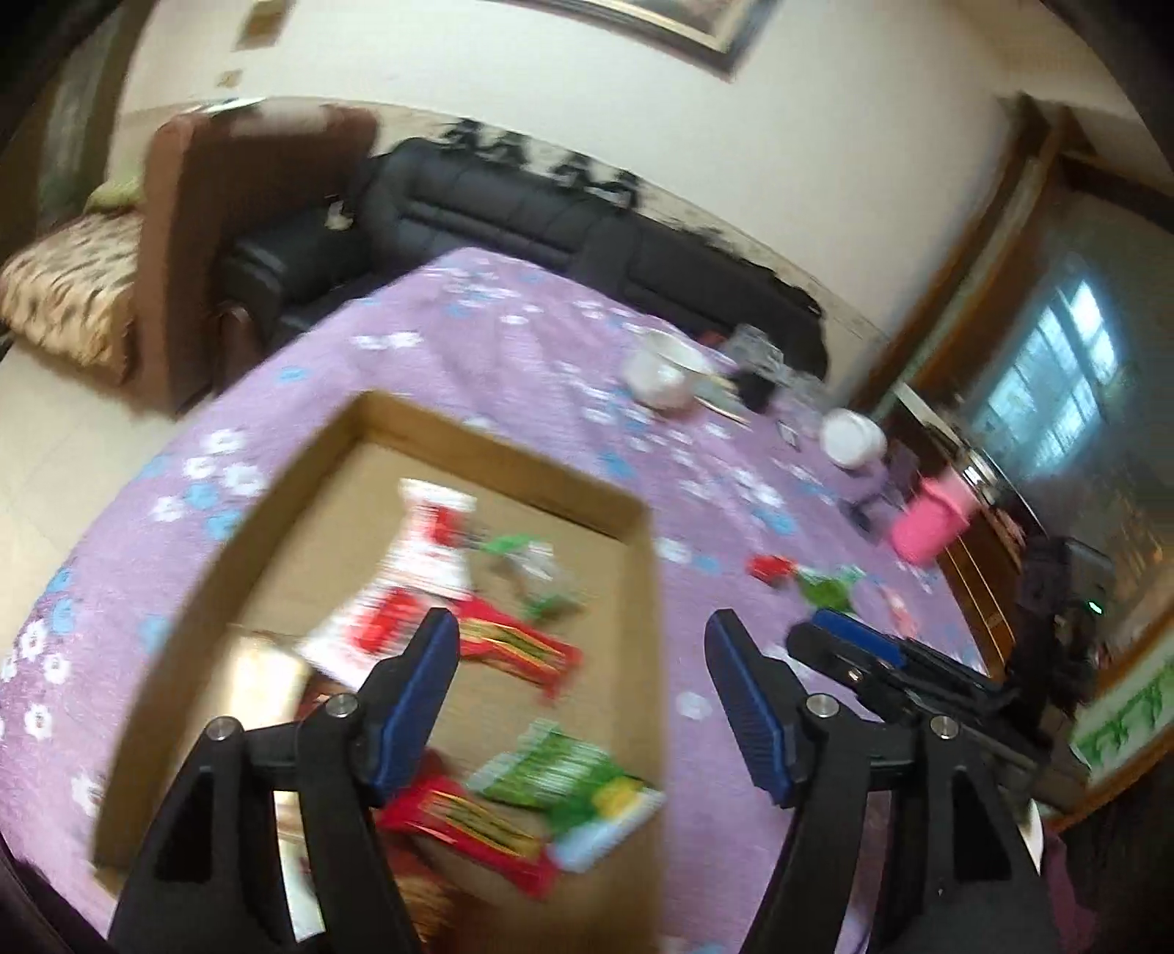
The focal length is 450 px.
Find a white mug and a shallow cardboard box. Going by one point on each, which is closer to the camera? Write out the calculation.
White mug: at (662, 372), depth ≈ 43.1 cm
Shallow cardboard box: at (320, 531), depth ≈ 21.3 cm
Compare the depths: 21.3 < 43.1
Closer: shallow cardboard box
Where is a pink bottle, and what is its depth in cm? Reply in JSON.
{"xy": [939, 511], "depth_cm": 47.2}
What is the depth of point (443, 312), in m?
0.437
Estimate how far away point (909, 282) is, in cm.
146.6
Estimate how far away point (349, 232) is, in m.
1.132
